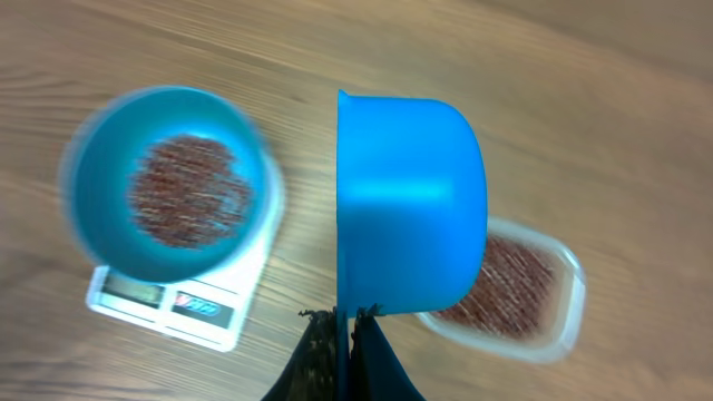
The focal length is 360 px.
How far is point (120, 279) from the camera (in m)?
0.363
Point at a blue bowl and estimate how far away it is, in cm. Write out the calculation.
Position in the image: (157, 113)
Edges: (158, 87), (168, 282)
Apparent size = √((168 − 158)² + (282 − 87)²) = 195 px
True size ≈ 16.5 cm
Distance from the camera = focal length × true size / apparent size = 360 × 16.5 / 195 = 30.5 cm
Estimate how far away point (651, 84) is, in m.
0.446
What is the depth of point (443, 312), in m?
0.343
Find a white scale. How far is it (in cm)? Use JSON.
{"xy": [194, 310], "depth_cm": 36.4}
